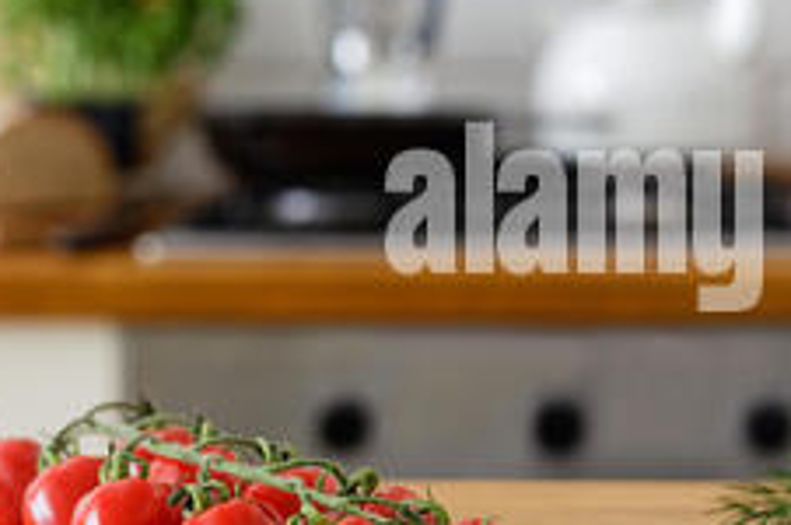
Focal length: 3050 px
A straight line from the white kettle at (x=659, y=47) to the frying pan at (x=327, y=145) would be 0.25m long.
